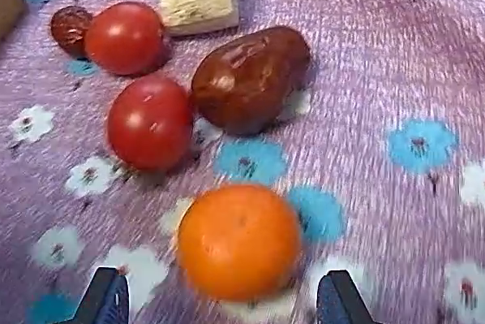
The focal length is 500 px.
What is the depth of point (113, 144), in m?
0.162
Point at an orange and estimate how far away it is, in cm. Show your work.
Location: (240, 236)
Edge pixels: (177, 243), (300, 243)
Size in the image = 300 - 177 = 123 px
Actual size ≈ 3.3 cm
Depth = focal length · actual size / size in the image = 500 · 3.3 / 123 = 13.4 cm
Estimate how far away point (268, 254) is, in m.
0.125
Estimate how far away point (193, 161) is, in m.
0.171
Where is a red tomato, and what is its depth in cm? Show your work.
Location: (150, 118)
Edge pixels: (149, 75), (149, 170)
Size in the image = 170 - 75 = 95 px
Actual size ≈ 3.1 cm
Depth = focal length · actual size / size in the image = 500 · 3.1 / 95 = 16.3 cm
